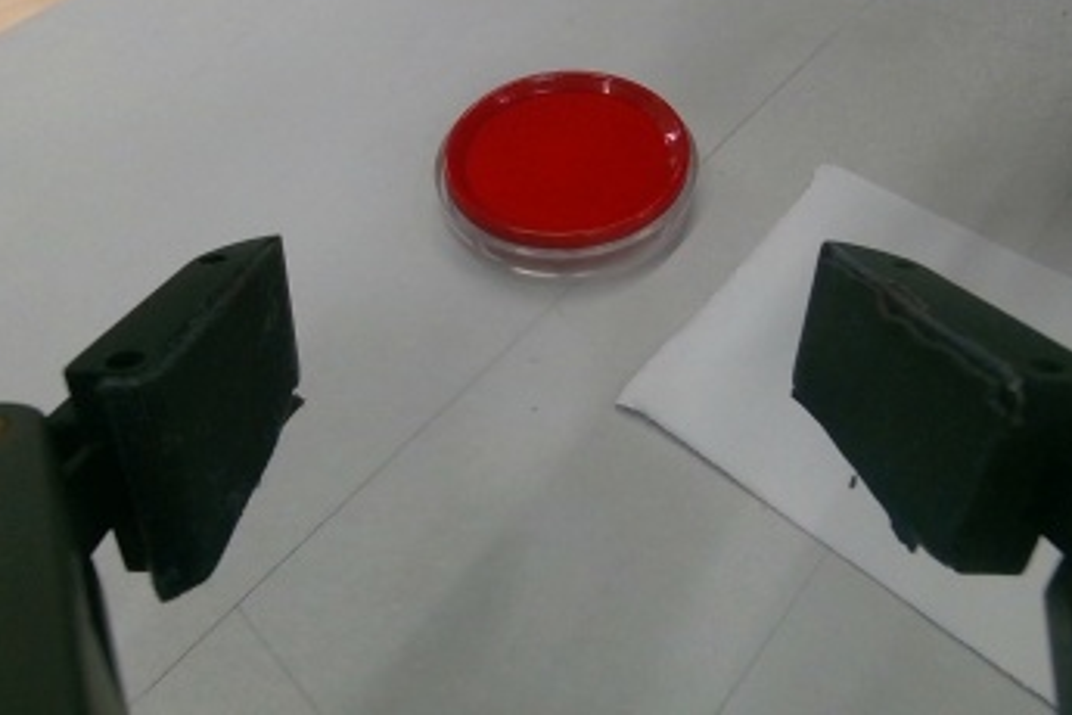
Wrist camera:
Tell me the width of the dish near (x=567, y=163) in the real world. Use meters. Approximately 0.076 meters.
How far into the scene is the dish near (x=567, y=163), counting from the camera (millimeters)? Estimated at 207 millimeters.
